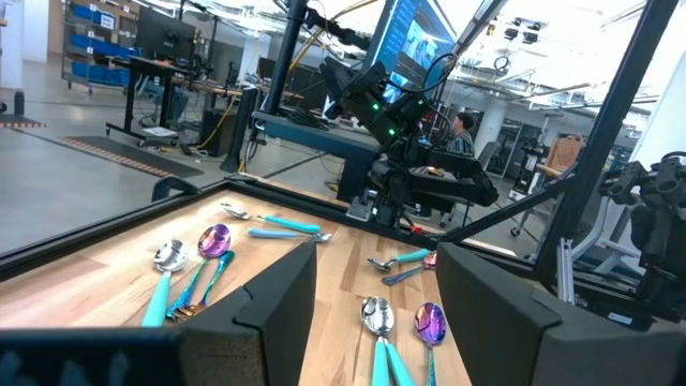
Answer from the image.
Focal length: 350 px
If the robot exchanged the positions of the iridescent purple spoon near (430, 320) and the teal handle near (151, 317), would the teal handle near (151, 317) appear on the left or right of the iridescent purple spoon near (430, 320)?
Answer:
right
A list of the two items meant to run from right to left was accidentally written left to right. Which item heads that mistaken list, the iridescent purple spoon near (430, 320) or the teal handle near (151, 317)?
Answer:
the teal handle
